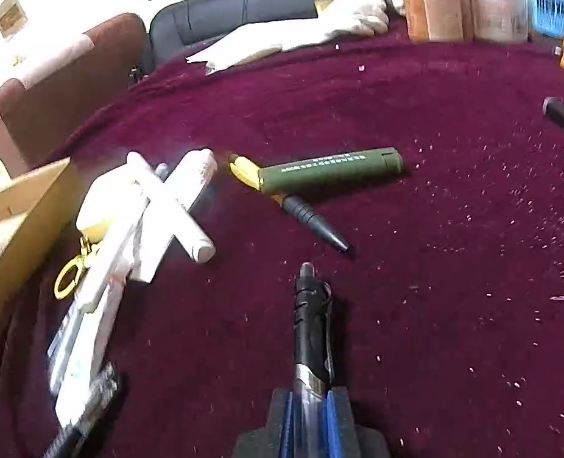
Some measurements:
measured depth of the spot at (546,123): 22 centimeters
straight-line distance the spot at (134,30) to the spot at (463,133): 189 centimeters
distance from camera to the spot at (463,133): 23 centimeters
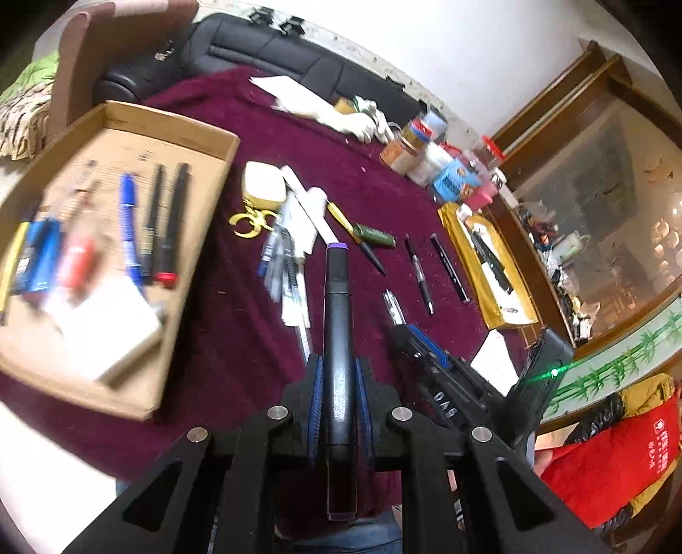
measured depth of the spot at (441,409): 16 centimeters
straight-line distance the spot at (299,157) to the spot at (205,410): 38 centimeters
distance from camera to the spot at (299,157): 38 centimeters
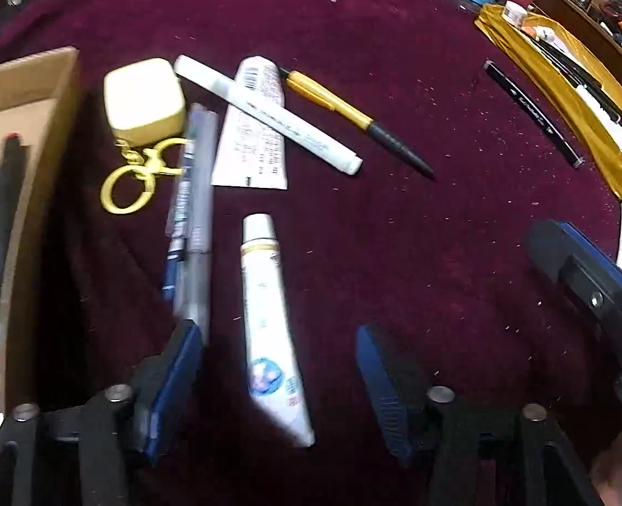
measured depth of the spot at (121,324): 13 centimeters
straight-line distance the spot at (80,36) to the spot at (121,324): 30 centimeters
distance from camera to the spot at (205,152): 17 centimeters
